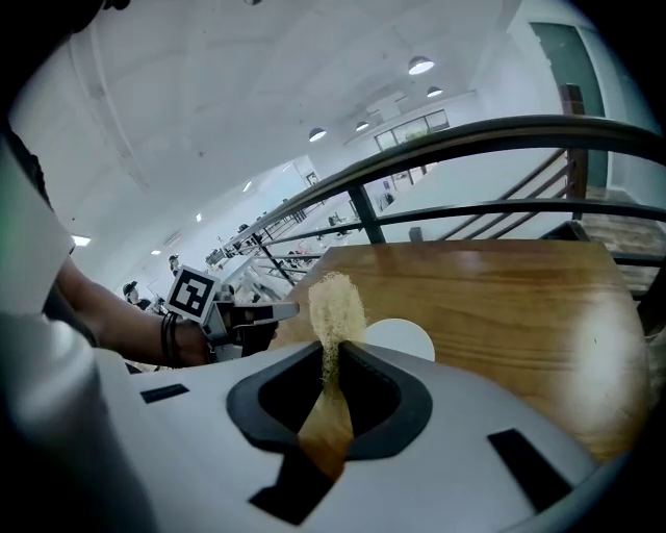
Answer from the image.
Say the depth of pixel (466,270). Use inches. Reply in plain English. In camera coordinates, pixel (466,270) has a depth of 11.7 inches.
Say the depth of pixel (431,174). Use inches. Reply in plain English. In camera coordinates, pixel (431,174) has a depth of 58.7 inches.
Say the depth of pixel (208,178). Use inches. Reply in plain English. In camera coordinates, pixel (208,178) has a depth of 125.1 inches.
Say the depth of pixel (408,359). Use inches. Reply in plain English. In camera coordinates, pixel (408,359) has a depth of 2.8 inches.
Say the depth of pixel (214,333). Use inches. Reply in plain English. In camera coordinates, pixel (214,333) has a depth of 7.3 inches.
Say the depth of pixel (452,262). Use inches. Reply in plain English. In camera coordinates, pixel (452,262) has a depth of 13.2 inches.
